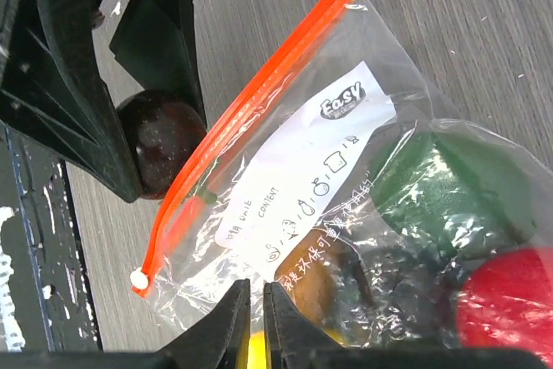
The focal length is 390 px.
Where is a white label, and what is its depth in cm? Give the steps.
Location: (285, 188)
Opposite edges: (238, 253), (370, 73)
Span in pixels = sqrt((370 - 238)^2 + (253 - 73)^2) = 223 px
Real span: about 12.5 cm
Distance from the camera = focal length * real span / span in pixels = 390 * 12.5 / 223 = 21.9 cm
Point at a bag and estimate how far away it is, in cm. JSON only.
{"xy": [410, 228], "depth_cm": 20.9}
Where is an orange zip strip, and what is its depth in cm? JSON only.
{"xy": [325, 13], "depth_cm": 18.3}
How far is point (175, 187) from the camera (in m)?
0.22
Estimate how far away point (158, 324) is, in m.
0.34
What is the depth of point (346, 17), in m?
0.18
